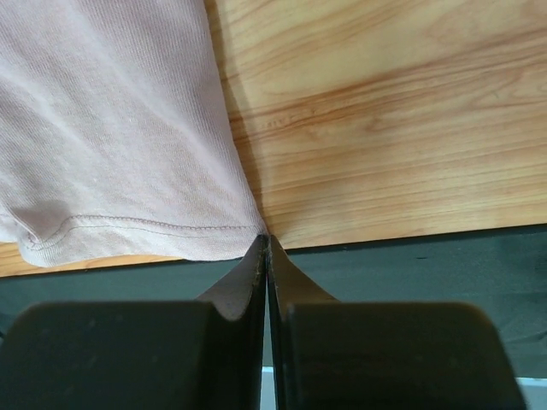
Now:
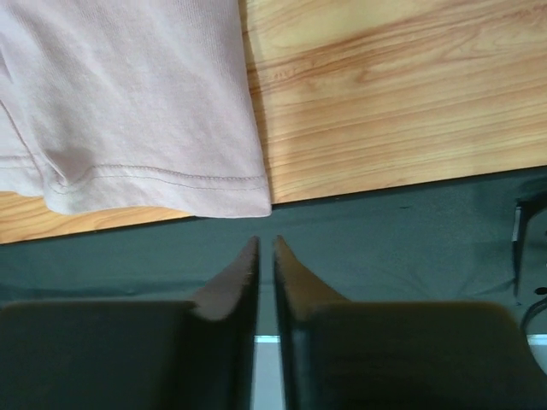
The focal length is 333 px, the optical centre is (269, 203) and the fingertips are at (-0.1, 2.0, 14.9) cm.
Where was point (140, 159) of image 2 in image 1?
[121, 210]
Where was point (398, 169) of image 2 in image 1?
[416, 220]
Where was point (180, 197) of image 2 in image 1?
[170, 245]
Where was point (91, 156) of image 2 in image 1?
[66, 207]
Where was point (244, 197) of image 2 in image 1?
[240, 243]
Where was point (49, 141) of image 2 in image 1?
[14, 199]
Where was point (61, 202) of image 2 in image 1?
[36, 256]
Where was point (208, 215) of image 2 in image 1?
[204, 259]
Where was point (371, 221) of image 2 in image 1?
[384, 269]
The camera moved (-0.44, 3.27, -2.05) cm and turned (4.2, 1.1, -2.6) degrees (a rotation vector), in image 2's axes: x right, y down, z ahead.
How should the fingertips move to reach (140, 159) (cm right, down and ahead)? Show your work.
Same point in image 1: (121, 210)
Lens distortion: small
With the camera's turn undone = (121, 210) rotated by (-4.2, -1.1, 2.6) degrees = (112, 228)
Disparity in y = 228 − 159 = 69 px
Pixels from centre = 228 − 203 = 25 px
Depth = (focal length × move down − pixels from centre × move ahead) ÷ disparity = (333 × 3.27 − 25 × (-2.05)) ÷ 69 = (1088.91 − (-51.25)) ÷ 69 = 1140.16 ÷ 69 = 16.5 cm
Right of the camera = (x − centre x) × depth ÷ focal length = (140 − 269) × 16.5 ÷ 333 = -6.4 cm
Down from the camera = (y − centre y) × depth ÷ focal length = (159 − 203) × 16.5 ÷ 333 = -2.2 cm
From the fingertips = (right, down, depth) − fingertips = (-6.4, -2.2, 16.5) − (-0.1, 2.0, 14.9) = (-6.3, -4.2, 1.6) cm
Between the fingers? no
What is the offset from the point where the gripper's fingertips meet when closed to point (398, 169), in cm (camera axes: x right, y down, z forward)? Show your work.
Same point in image 1: (416, 220)
Lens distortion: small
With the camera's turn undone = (416, 220) rotated by (-4.2, -1.1, 2.6) degrees = (408, 251)
Disparity in y = 251 − 169 = 82 px
Pixels from centre = 251 − 203 = 48 px
Depth = (focal length × move down − pixels from centre × move ahead) ÷ disparity = (333 × 3.27 − 48 × (-2.05)) ÷ 82 = (1088.91 − (-98.4)) ÷ 82 = 1187.31 ÷ 82 = 14.5 cm
Right of the camera = (x − centre x) × depth ÷ focal length = (398 − 269) × 14.5 ÷ 333 = 5.6 cm
Down from the camera = (y − centre y) × depth ÷ focal length = (169 − 203) × 14.5 ÷ 333 = -1.5 cm
From the fingertips = (right, down, depth) − fingertips = (5.6, -1.5, 14.5) − (-0.1, 2.0, 14.9) = (5.7, -3.5, -0.4) cm
Between the fingers? no
